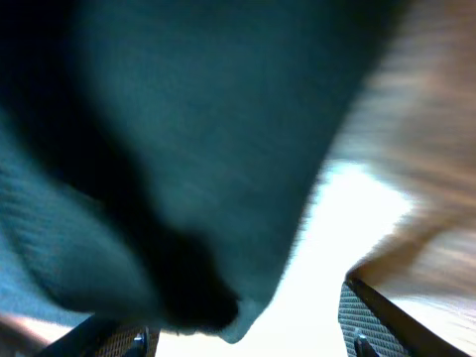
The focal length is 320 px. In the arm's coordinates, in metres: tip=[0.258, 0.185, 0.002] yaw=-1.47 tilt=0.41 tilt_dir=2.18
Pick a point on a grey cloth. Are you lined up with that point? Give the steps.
Grey cloth: at (221, 79)
Going straight down, the gripper lands at: (263, 266)
Error right in the image ~ -0.011 m
Error up in the image ~ 0.059 m
Image right, in the arm's axes = (cos(yaw), sin(yaw)) = (cos(-1.47), sin(-1.47)) = (0.101, -0.995)
Image up, in the arm's axes = (-sin(yaw), cos(yaw)) = (0.995, 0.101)
Move = error right * image right + error up * image up = -0.011 * (0.101, -0.995) + 0.059 * (0.995, 0.101) = (0.058, 0.017) m
Goal = tip + move = (0.258, 0.185) + (0.058, 0.017) = (0.316, 0.202) m
Length of the move = sqrt(0.058**2 + 0.017**2) = 0.060 m
Lined up (within 0.02 m)? 0.060 >= 0.02, so no
